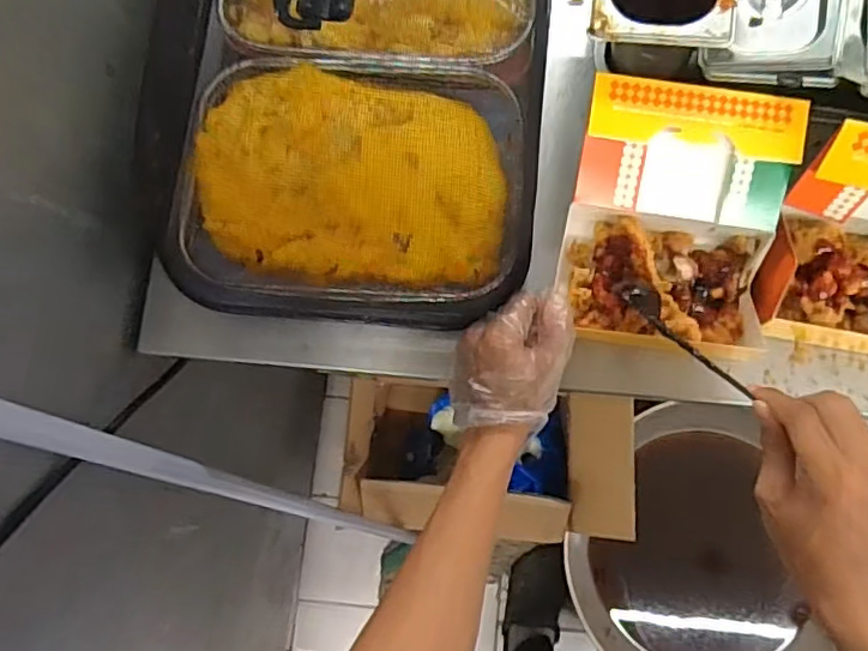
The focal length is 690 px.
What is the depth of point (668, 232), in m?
0.55
